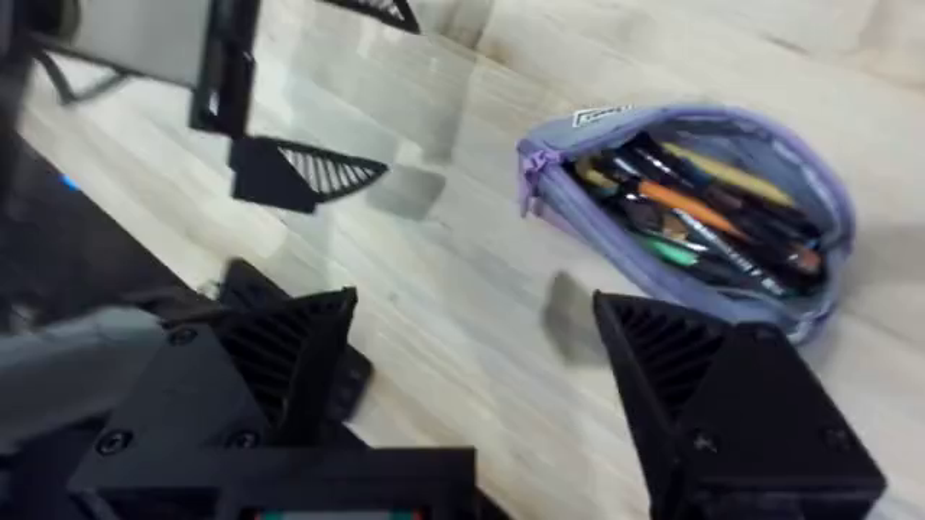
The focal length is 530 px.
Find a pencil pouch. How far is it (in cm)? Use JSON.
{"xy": [727, 135], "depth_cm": 33.5}
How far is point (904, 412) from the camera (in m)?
0.324
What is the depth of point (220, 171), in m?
0.569
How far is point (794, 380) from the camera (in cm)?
12.4
